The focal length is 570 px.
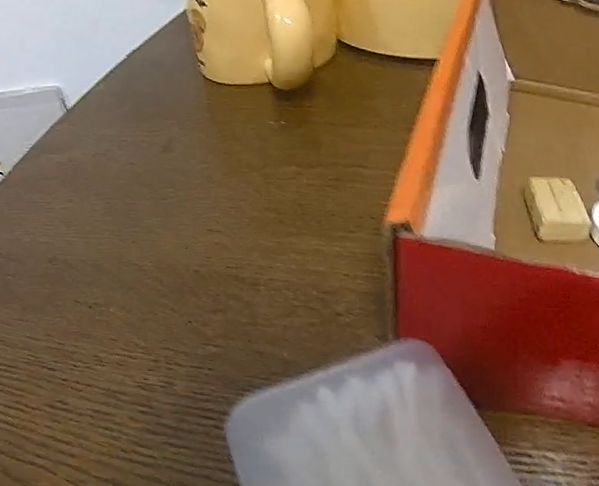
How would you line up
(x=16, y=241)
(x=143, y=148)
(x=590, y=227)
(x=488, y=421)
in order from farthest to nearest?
(x=143, y=148) → (x=16, y=241) → (x=590, y=227) → (x=488, y=421)

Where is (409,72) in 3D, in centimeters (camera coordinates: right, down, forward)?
(6.6, -11.0, 35.0)

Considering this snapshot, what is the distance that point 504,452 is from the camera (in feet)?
0.528

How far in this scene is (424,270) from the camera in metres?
0.136

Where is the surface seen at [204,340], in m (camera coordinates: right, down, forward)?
(-0.036, 0.036, 0.213)

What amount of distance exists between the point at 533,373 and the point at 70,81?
2.745 ft

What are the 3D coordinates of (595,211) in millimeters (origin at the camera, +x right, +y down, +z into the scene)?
(124, -18, 221)

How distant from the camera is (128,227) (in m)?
0.272

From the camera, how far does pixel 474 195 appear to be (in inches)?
7.97

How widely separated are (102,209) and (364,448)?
209mm

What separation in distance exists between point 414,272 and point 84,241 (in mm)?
189

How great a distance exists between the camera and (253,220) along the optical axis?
0.260m

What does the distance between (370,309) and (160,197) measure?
0.131 meters

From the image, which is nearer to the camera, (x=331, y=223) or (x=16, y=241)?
(x=331, y=223)

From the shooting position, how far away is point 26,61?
0.806 metres

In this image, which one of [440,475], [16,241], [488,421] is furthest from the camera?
[16,241]

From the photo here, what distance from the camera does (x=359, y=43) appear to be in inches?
14.66

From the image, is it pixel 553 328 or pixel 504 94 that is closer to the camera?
pixel 553 328

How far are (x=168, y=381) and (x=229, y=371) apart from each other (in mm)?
23

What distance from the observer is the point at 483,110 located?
0.784 ft

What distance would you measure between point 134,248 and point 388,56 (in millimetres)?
215

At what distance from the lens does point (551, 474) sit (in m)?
0.153

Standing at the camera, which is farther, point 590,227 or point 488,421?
point 590,227
